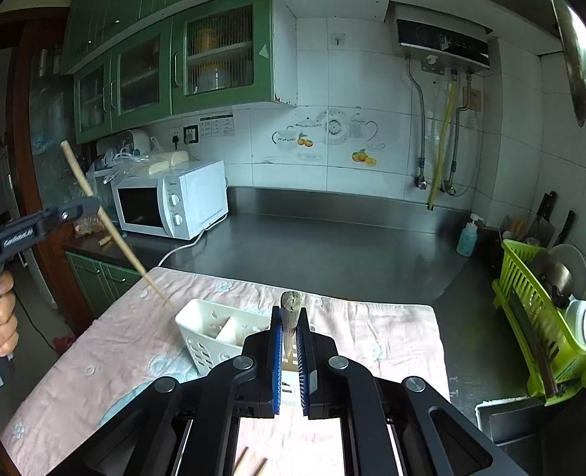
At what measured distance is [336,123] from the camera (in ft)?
3.013

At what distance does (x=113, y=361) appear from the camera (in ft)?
1.208

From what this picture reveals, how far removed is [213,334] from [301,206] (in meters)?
0.784

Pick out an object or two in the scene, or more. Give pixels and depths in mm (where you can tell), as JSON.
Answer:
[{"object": "pink towel", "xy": [388, 333], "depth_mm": 472}, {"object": "white utensil holder", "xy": [205, 331]}]

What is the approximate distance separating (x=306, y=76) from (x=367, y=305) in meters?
0.866

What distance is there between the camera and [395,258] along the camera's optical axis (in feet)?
2.567

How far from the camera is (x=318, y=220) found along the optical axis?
1065 millimetres

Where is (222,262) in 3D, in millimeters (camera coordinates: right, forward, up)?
(-218, 748, -75)

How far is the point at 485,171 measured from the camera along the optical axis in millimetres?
749

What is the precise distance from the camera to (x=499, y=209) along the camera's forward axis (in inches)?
28.25

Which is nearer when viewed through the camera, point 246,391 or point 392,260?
point 246,391

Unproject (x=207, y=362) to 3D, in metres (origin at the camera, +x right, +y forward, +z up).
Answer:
(-0.131, 0.335, -0.190)

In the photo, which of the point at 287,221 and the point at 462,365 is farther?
the point at 287,221

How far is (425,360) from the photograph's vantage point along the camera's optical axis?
1.306 feet

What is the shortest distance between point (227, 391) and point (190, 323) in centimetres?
32.9

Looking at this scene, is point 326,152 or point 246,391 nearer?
point 246,391

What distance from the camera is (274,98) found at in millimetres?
652

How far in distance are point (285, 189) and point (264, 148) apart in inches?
8.01
